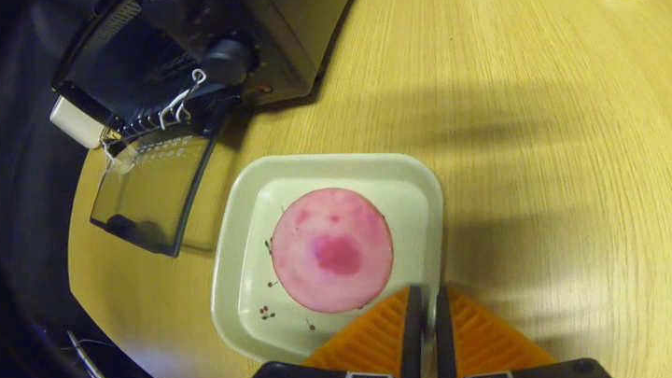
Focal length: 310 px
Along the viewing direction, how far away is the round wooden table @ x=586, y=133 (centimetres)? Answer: Somewhere near 13.3 centimetres.
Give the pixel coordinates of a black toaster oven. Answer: x=260, y=2
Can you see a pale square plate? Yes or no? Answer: Yes.
